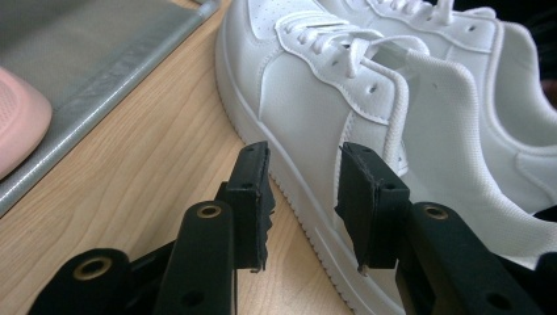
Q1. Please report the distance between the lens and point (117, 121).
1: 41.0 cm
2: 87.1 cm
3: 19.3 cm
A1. 3

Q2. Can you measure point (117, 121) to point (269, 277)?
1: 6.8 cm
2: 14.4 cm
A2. 2

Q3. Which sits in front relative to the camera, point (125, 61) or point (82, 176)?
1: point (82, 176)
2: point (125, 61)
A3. 1

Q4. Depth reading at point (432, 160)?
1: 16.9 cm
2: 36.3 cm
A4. 1

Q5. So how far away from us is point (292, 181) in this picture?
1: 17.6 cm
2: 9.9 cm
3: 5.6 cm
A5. 1

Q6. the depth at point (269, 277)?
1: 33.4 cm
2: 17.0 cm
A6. 2

